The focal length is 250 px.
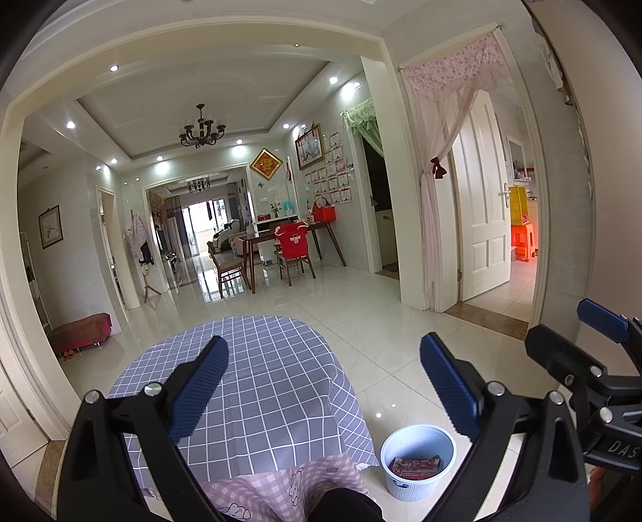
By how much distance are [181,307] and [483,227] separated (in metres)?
3.655

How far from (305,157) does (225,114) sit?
1.493 m

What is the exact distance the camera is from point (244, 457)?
247mm

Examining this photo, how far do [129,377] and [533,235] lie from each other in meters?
3.852

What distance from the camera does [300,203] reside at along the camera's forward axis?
4416 mm

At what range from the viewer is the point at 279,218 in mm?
4554

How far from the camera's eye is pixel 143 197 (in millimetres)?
3436

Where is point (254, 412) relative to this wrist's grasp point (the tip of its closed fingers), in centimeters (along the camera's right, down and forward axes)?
(-10.8, 19.3, 20.2)

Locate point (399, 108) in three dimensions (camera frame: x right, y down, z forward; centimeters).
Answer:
(57.7, -120.6, 151.0)

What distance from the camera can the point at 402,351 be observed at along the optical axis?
1448 mm

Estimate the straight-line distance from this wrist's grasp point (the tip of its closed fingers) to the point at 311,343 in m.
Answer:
0.414

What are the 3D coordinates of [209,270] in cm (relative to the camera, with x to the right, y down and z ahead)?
(-234.1, 2.5, 471.2)

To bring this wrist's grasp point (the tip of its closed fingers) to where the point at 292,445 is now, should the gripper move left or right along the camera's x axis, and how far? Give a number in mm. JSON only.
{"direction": "left", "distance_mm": 41}

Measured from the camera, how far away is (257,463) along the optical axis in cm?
23.8

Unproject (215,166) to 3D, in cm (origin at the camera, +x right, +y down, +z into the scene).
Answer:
(-199.9, -190.8, 399.3)

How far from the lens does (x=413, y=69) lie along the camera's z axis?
1.247m

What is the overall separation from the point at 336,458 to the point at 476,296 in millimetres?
2085

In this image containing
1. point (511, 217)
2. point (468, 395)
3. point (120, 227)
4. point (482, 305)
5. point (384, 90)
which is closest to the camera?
point (468, 395)

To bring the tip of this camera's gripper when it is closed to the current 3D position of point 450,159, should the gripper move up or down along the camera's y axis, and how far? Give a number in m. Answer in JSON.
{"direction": "up", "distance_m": 0.877}

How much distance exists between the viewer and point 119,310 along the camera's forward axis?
242.5cm

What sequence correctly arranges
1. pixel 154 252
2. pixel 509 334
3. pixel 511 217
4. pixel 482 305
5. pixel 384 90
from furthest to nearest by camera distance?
pixel 154 252, pixel 511 217, pixel 482 305, pixel 384 90, pixel 509 334

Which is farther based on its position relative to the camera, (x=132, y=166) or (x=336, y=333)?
(x=132, y=166)

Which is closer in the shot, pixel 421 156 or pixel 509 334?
pixel 509 334

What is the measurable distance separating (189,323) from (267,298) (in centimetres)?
95.5

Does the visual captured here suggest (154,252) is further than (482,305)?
Yes

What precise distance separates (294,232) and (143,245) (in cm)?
279.5

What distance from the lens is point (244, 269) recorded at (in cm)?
324.0
